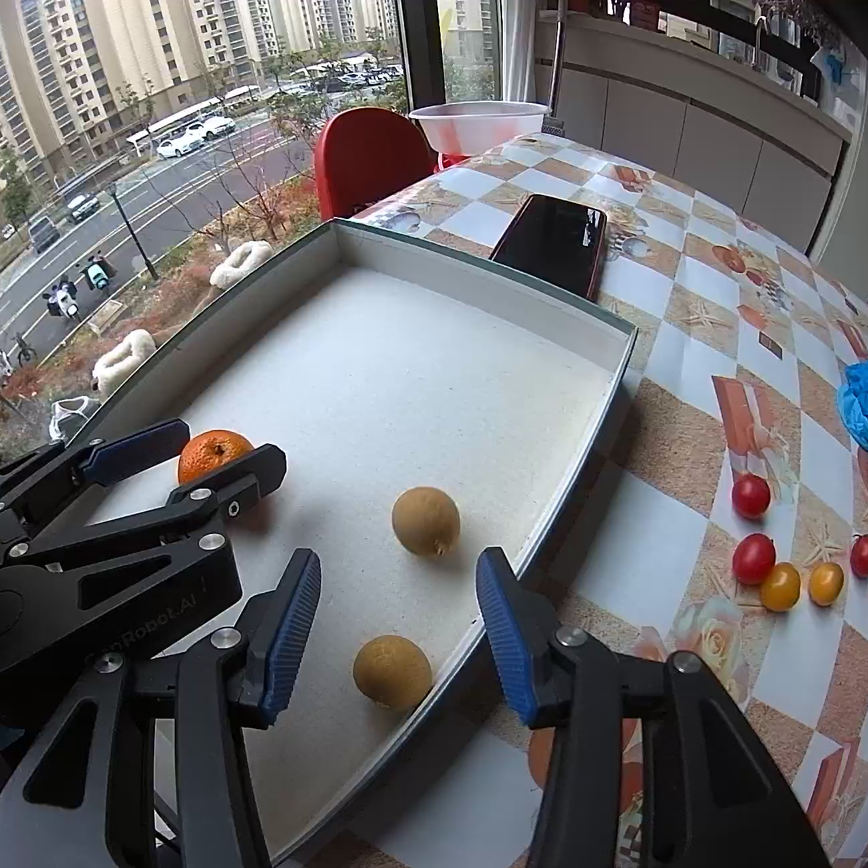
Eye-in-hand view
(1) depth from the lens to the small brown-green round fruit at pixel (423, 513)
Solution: 14.4 cm
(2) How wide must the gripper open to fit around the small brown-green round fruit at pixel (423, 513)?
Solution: 2.5 cm
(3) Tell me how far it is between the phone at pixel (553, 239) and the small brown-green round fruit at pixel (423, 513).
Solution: 25.1 cm
